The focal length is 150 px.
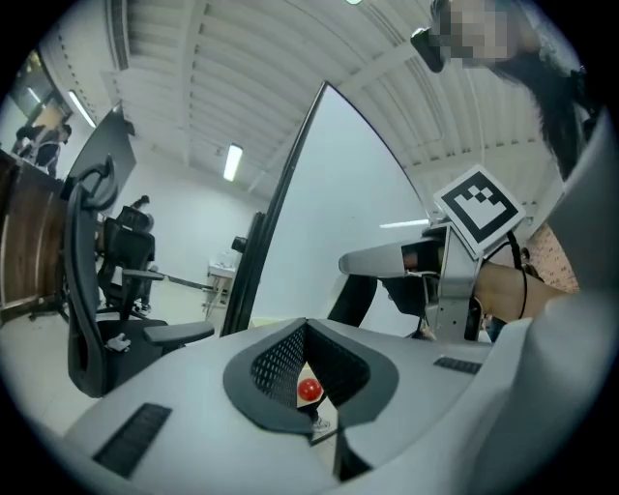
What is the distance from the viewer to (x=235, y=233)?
10.470 feet

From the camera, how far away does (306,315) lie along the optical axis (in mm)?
359
